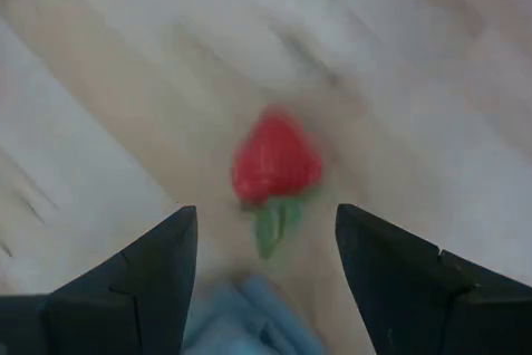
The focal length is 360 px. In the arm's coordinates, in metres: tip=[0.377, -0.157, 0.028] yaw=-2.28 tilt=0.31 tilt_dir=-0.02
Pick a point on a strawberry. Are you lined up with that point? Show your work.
Strawberry: at (276, 160)
Going straight down, the gripper lands at: (274, 203)
Error right in the picture ≈ 0.000 m
Error up in the picture ≈ 0.015 m
Picture right, in the arm's axes = (cos(yaw), sin(yaw)) = (cos(-2.28), sin(-2.28)) = (-0.651, -0.759)
Picture up, in the arm's axes = (-sin(yaw), cos(yaw)) = (0.759, -0.651)
Move = error right · picture right + error up · picture up = 0.000 · (-0.651, -0.759) + 0.015 · (0.759, -0.651) = (0.011, -0.010) m
New position = tip + move = (0.377, -0.157) + (0.011, -0.010) = (0.388, -0.167) m
Distance to move = √(0.011² + (-0.010)²) = 0.015 m
Lined up (within 0.02 m)? 0.015 < 0.02, so yes
